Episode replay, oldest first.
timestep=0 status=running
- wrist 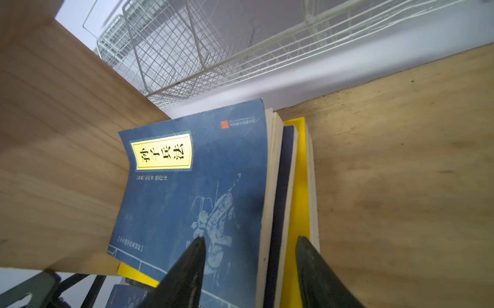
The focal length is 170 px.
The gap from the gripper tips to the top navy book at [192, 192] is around 2.8 inches.
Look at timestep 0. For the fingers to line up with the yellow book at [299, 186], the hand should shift 1.5 inches right.
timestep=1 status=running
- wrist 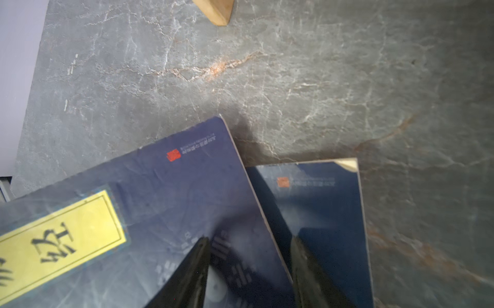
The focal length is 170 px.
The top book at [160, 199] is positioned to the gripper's left.
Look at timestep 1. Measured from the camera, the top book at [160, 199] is 3.9 inches away.
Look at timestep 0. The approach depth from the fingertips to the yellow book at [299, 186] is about 1.6 inches.
